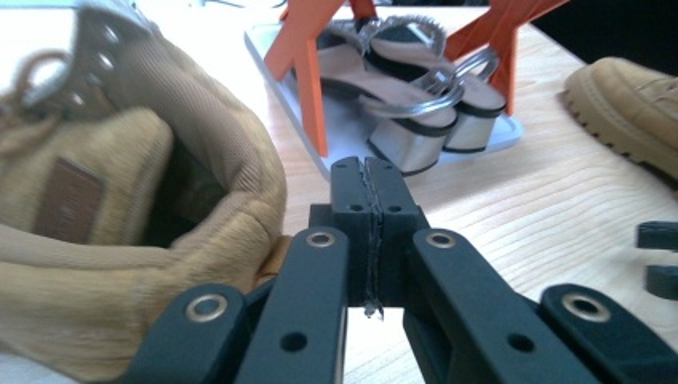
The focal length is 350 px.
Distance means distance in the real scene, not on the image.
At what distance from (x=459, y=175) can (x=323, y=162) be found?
0.133 meters

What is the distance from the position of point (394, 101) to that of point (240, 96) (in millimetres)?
155

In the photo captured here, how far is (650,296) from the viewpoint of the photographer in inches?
11.10

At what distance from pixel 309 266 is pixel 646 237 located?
0.339 m

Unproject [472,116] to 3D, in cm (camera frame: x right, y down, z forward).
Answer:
(11.4, -6.5, 29.6)

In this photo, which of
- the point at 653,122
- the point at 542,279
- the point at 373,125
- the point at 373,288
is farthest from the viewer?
the point at 653,122

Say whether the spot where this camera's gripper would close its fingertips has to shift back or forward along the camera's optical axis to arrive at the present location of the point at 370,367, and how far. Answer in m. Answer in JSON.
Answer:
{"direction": "forward", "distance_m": 0.098}

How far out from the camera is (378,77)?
0.319 meters

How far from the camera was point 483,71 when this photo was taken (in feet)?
1.111

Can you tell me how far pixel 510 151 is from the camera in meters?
0.368

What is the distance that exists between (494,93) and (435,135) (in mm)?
91

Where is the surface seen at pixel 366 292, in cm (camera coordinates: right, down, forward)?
(0.7, 2.6, 9.1)

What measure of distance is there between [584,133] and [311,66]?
0.358 metres

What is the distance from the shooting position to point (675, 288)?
9.40 inches

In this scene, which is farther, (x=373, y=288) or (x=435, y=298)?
(x=373, y=288)

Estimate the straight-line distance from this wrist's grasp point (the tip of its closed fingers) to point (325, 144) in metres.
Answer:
0.185

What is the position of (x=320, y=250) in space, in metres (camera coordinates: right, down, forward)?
(-0.004, 0.012, 0.074)

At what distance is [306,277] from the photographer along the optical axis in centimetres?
6.5

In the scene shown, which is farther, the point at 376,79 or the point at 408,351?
the point at 376,79

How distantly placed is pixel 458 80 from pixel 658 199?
29.6cm

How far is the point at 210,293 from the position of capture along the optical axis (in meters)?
0.063

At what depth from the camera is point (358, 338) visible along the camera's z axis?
215 millimetres

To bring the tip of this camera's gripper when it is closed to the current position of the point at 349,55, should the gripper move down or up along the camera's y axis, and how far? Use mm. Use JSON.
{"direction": "up", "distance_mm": 146}

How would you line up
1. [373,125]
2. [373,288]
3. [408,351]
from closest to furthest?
[373,288] < [408,351] < [373,125]

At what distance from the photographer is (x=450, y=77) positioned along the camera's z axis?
281 mm

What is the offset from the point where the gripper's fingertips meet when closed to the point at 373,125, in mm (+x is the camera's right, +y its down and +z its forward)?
(29, -60, 228)

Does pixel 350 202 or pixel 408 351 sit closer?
pixel 350 202
